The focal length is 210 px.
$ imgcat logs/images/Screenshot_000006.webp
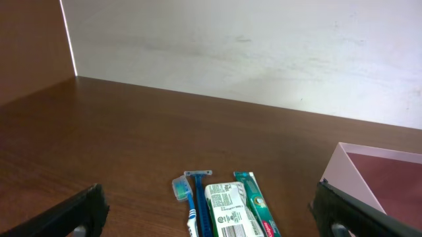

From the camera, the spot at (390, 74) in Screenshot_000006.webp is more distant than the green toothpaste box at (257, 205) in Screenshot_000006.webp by 24 cm.
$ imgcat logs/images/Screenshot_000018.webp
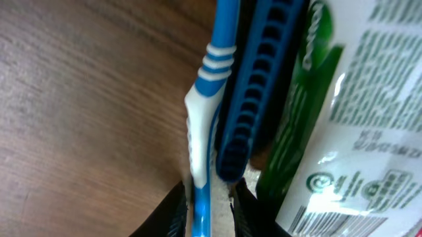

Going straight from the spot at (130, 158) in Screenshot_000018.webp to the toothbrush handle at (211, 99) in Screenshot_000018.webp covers 5 cm.
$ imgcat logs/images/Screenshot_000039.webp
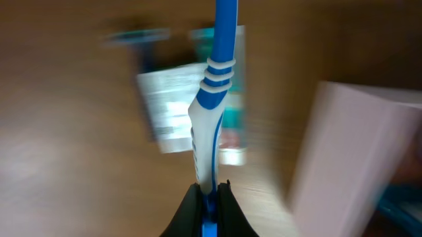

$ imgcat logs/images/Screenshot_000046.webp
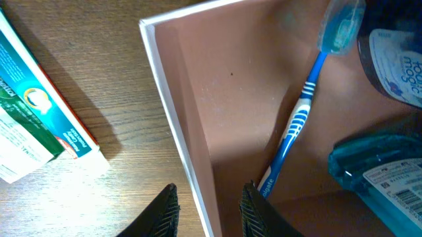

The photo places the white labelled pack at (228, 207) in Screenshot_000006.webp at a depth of 27 cm.
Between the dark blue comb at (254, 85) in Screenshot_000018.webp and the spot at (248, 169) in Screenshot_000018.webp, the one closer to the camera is the dark blue comb at (254, 85) in Screenshot_000018.webp.
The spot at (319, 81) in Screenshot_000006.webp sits 57 cm from the camera.
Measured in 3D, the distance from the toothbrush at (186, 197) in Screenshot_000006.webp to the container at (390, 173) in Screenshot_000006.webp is 30 cm.
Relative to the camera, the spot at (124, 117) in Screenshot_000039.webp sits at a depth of 24 cm.
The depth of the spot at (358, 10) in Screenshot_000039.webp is 22 cm.
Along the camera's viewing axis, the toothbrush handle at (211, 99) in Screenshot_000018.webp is 7 cm out.
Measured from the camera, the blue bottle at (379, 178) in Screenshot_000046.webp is 16 cm away.
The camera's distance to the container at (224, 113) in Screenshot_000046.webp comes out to 19 cm.
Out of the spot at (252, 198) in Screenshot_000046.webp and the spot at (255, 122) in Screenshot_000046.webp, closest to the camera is the spot at (252, 198) in Screenshot_000046.webp.
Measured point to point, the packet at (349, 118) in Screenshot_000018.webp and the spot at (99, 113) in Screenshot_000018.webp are 8 cm apart.
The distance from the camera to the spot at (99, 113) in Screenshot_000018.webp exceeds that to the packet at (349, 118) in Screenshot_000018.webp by 3 cm.
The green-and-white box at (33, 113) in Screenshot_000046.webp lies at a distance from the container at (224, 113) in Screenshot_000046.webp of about 15 cm.
